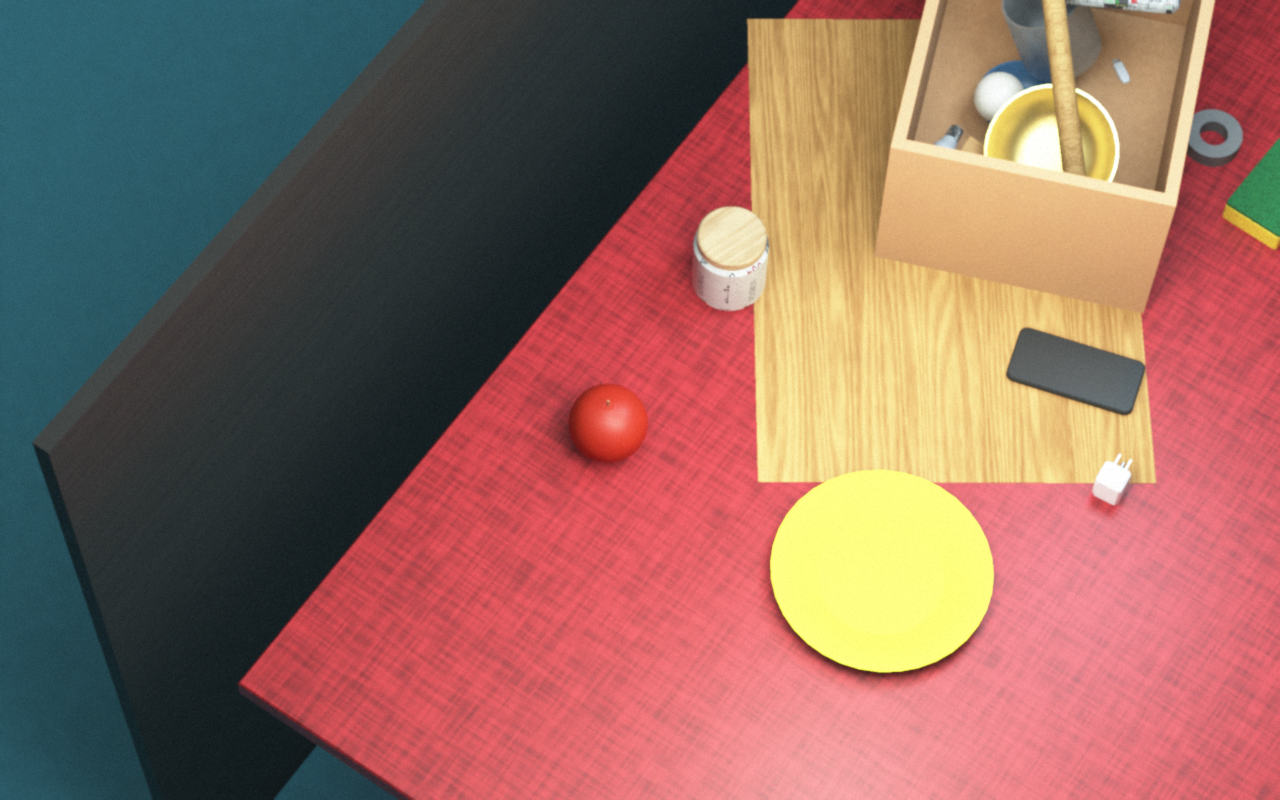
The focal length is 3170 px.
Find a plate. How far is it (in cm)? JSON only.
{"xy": [881, 571], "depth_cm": 330.1}
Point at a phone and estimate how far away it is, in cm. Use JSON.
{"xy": [1075, 371], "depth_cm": 341.2}
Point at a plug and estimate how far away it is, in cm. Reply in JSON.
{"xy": [1121, 71], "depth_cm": 359.5}
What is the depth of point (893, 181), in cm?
334.8
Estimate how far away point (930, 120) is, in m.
3.570
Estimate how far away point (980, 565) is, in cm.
329.0
